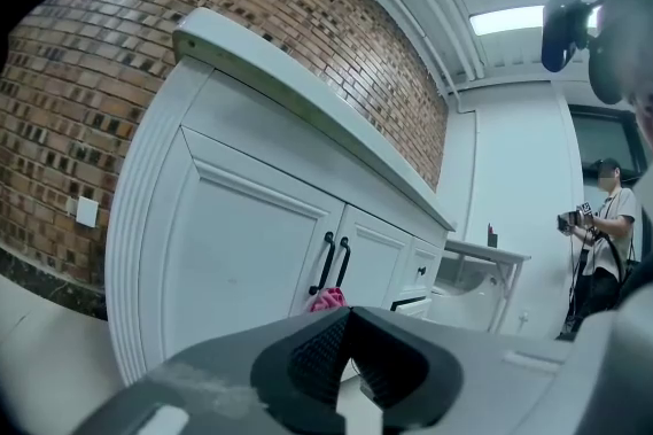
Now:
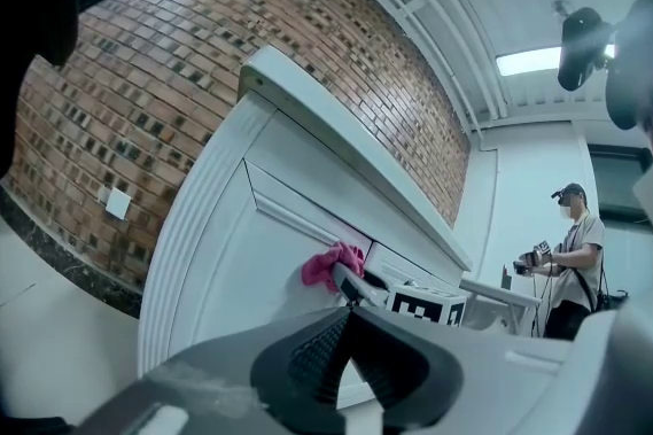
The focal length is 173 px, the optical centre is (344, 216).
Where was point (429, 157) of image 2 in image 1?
[405, 120]
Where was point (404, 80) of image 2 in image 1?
[372, 43]
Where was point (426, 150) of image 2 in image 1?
[401, 113]
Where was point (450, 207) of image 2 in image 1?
[431, 171]
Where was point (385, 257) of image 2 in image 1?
[360, 220]
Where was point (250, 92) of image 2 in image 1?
[185, 57]
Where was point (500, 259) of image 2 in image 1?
[484, 219]
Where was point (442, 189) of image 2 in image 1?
[421, 153]
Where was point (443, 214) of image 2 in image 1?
[425, 178]
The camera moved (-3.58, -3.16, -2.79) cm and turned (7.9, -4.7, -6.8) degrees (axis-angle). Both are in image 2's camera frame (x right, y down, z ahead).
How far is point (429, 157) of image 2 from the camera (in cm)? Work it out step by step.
Match in image 1: (405, 120)
Lens distortion: too large to triangulate
Estimated depth ≈ 130.3 cm
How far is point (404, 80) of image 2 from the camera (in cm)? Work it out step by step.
Match in image 1: (372, 43)
Lens distortion: too large to triangulate
Estimated depth ≈ 106.3 cm
